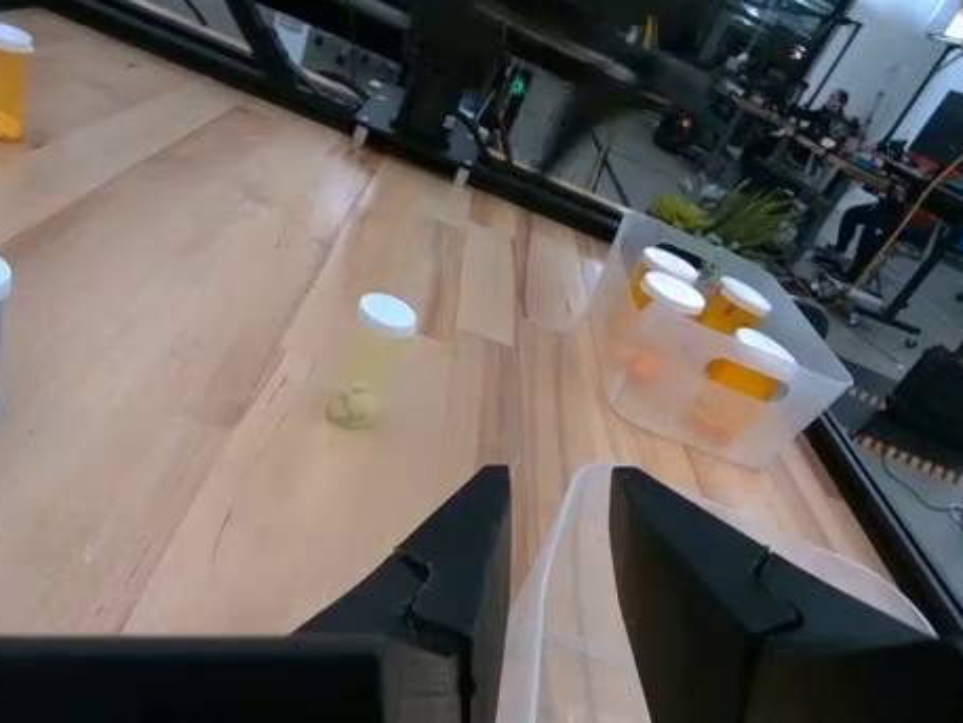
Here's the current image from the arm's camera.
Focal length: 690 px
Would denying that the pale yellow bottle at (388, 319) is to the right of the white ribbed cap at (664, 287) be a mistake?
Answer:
No.
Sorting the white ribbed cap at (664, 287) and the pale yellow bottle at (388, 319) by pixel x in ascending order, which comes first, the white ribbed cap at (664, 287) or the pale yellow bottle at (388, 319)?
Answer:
The pale yellow bottle.
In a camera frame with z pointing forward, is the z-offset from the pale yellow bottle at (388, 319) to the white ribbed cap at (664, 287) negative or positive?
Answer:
Positive.
